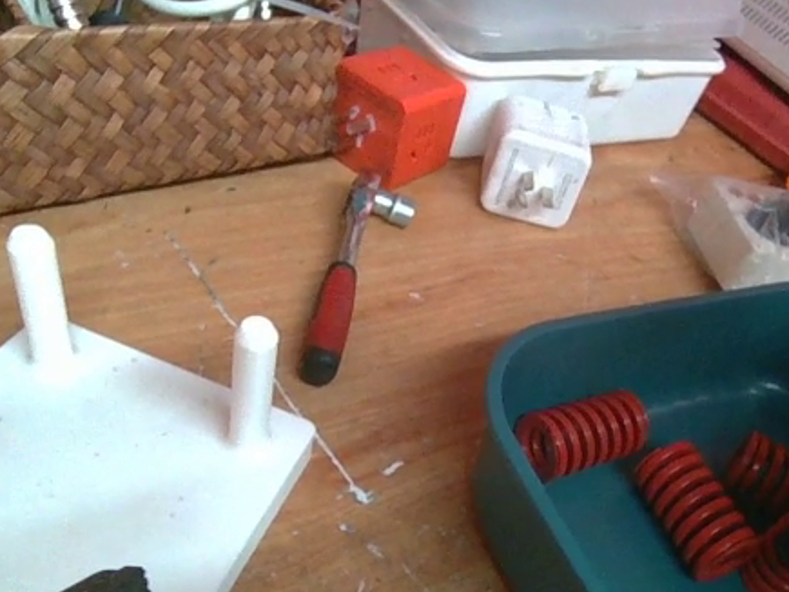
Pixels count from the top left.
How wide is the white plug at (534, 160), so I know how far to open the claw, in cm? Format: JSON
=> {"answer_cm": 6.2}
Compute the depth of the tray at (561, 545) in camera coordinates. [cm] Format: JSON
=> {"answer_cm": 20.8}
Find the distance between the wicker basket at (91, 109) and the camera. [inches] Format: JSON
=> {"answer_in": 12.4}
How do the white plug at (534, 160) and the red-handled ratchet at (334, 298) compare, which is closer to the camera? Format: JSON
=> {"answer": "red-handled ratchet"}
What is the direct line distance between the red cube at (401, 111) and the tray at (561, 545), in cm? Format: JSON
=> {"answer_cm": 27.4}
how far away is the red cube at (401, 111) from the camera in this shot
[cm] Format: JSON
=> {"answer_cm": 39.3}
